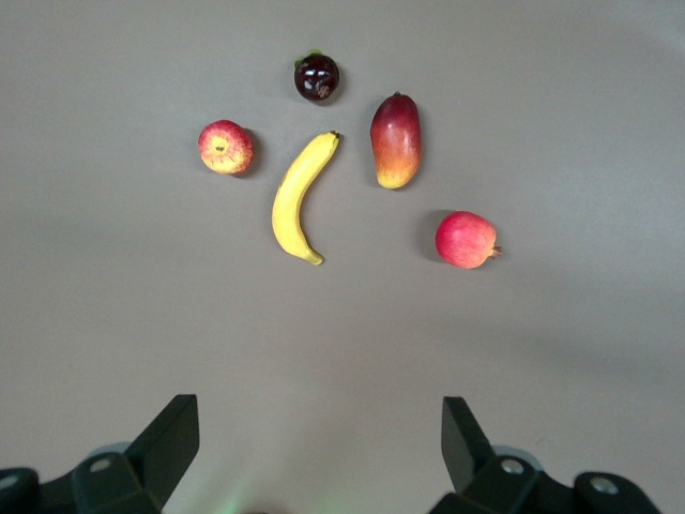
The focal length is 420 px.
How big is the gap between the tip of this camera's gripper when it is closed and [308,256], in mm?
458

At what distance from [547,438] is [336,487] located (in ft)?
1.145

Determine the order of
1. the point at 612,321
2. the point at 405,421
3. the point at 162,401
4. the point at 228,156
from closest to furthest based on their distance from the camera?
1. the point at 228,156
2. the point at 612,321
3. the point at 405,421
4. the point at 162,401

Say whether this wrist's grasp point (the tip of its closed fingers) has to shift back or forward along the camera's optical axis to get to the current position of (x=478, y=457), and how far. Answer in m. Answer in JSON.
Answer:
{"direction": "back", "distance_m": 0.050}

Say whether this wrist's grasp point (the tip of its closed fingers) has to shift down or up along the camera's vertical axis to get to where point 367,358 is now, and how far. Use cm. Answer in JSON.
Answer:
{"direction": "down", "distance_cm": 8.8}

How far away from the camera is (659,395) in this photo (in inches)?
23.72

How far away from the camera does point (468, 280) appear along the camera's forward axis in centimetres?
60.8

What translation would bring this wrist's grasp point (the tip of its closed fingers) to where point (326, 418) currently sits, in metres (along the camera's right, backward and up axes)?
(-0.021, -0.510, -0.193)

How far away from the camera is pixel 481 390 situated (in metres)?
0.634

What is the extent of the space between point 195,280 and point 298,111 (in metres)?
0.306

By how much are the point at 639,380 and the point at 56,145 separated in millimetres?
959

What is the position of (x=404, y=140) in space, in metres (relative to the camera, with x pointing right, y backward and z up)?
(0.075, -0.534, 0.155)

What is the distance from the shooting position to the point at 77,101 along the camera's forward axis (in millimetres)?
633

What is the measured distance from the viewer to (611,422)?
24.34 inches

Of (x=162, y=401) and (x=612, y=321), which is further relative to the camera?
(x=162, y=401)

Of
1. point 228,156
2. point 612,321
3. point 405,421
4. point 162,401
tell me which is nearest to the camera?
point 228,156

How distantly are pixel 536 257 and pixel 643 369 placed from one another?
23.0cm

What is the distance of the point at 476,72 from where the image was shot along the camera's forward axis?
55.9 centimetres

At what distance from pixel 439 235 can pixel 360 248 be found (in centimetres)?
13.0

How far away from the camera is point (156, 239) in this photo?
2.154 ft

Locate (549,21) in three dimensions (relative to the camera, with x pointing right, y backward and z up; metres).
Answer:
(0.267, -0.538, 0.314)

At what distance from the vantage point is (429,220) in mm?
601

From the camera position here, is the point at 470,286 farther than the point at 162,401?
No

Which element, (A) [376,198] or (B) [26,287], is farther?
(B) [26,287]

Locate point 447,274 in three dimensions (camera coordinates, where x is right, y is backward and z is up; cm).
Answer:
(15.0, -61.1, -1.9)

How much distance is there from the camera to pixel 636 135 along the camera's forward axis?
0.548 m

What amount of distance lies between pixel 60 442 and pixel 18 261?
1.094 ft
